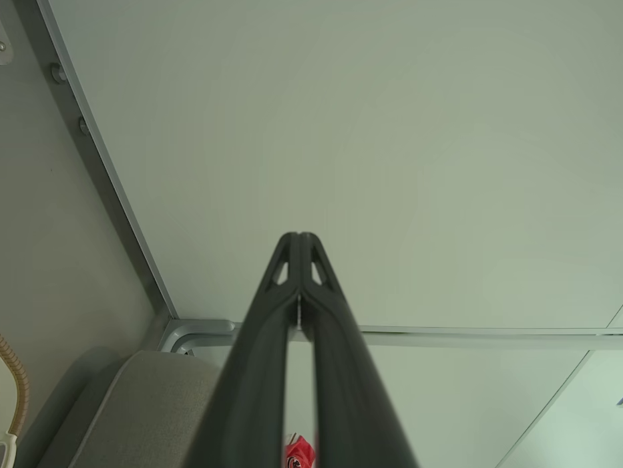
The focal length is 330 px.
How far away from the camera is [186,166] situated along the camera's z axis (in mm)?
623

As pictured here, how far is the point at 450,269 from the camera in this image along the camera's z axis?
75.6cm

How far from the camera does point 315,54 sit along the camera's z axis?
49.7 cm

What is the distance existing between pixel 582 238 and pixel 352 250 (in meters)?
0.465

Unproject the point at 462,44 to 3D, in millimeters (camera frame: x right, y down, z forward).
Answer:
(224, -281, 477)

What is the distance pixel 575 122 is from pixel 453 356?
68.6 centimetres

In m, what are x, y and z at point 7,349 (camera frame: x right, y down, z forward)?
(-0.347, 0.134, 0.339)

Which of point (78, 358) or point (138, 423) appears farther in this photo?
point (78, 358)

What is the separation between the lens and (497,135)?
55.7cm

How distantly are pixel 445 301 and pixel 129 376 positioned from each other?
72.2 centimetres

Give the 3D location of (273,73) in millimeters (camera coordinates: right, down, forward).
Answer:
(-60, -263, 515)

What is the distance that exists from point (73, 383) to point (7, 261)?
29.2 centimetres

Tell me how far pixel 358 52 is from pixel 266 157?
0.236m

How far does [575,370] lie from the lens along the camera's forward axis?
0.978m

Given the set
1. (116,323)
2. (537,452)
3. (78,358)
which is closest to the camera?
(78,358)

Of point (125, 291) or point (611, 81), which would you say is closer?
point (611, 81)

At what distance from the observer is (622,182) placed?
1.949 feet

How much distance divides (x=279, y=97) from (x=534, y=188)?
49.6 centimetres

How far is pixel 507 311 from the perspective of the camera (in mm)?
831

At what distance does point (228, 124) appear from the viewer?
0.569 meters

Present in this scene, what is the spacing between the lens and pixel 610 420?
115.8 cm

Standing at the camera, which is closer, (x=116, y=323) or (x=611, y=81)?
(x=611, y=81)

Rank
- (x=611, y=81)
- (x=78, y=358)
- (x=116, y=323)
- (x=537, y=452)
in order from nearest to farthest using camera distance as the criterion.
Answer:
1. (x=611, y=81)
2. (x=78, y=358)
3. (x=116, y=323)
4. (x=537, y=452)
